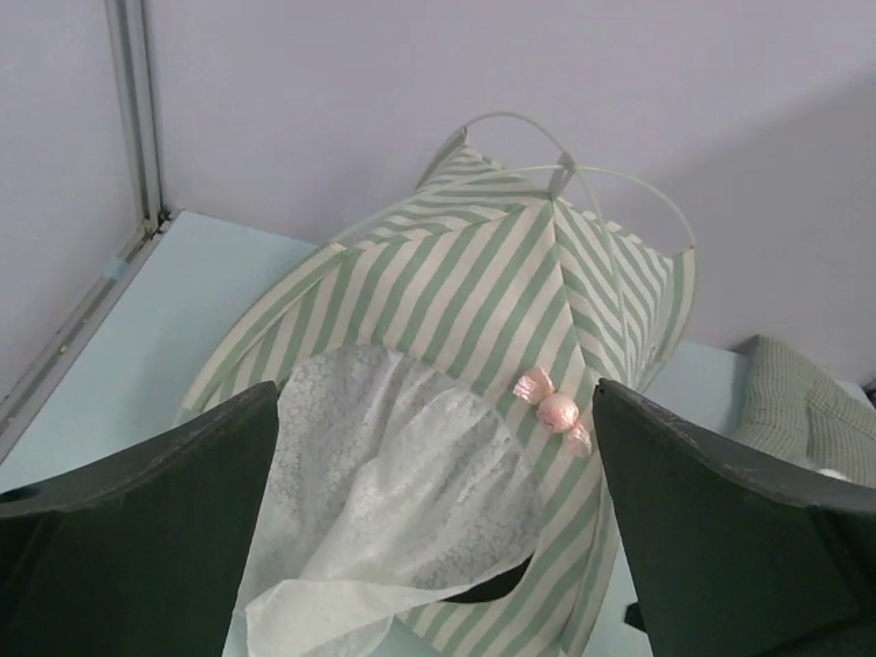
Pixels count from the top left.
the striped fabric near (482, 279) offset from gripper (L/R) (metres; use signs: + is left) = -0.026
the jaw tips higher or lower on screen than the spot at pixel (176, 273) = lower
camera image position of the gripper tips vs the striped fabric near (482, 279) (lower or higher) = lower
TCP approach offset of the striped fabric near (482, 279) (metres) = 0.147
